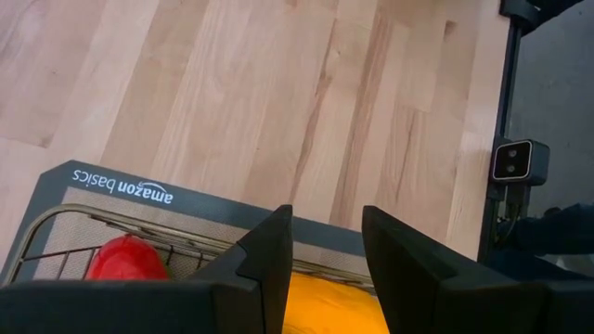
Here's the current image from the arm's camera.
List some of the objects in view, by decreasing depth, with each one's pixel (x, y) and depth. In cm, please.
- metal wire basket: [173, 245], 28.8 cm
- gray baking mat: [73, 182], 28.0 cm
- red object: [128, 257], 21.3 cm
- orange object: [315, 305], 19.4 cm

